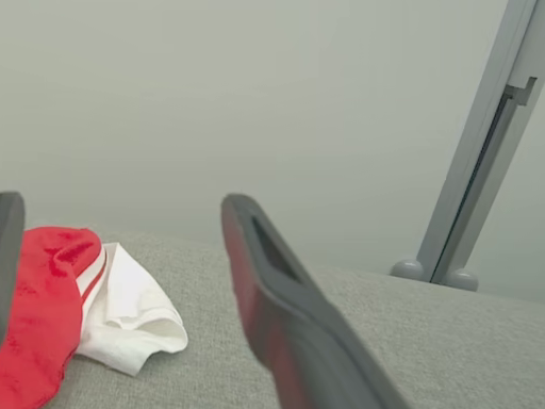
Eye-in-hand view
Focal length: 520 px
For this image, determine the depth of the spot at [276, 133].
699 millimetres.
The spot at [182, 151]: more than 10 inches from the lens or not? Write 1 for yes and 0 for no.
1
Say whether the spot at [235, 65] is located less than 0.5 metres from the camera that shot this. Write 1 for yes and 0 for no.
0
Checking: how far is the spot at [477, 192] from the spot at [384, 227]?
About 120 millimetres, straight-line.
